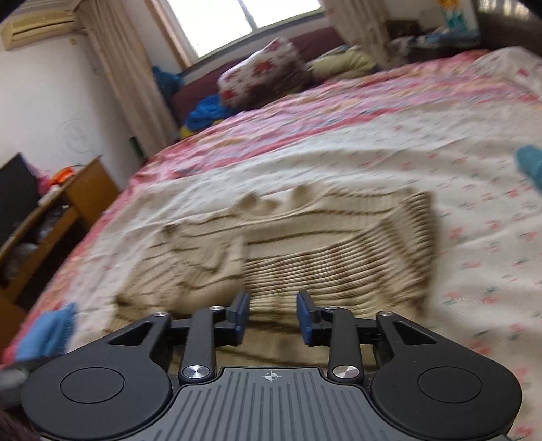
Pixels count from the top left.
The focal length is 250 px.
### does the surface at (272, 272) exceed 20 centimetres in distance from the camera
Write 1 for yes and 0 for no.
1

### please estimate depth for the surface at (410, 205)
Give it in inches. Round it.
8 inches

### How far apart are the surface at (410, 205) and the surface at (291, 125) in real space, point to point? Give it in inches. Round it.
20 inches

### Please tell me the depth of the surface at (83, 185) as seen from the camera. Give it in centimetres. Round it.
118 centimetres

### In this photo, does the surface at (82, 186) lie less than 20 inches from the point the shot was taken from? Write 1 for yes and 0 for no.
0

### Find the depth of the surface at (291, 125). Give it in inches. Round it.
25 inches

